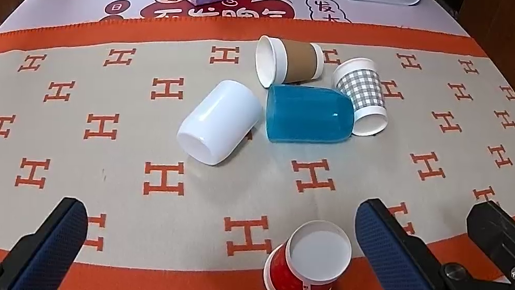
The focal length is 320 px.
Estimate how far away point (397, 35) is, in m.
0.577
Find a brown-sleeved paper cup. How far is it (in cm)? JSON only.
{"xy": [281, 60], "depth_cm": 41.6}
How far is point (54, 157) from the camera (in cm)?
36.9
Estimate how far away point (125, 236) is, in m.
0.306
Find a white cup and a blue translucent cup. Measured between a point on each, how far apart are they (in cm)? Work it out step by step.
White cup: pixel (214, 128), depth ≈ 34.4 cm
Blue translucent cup: pixel (301, 114), depth ≈ 35.9 cm
Offset in the image plane ≈ 10.0 cm
Depth offset = 35.9 - 34.4 = 1.5 cm
Distance = sqrt(offset in the image plane^2 + depth offset^2) = sqrt(10.0^2 + 1.5^2) = 10.1 cm
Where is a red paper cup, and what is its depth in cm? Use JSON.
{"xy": [301, 271], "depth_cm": 21.5}
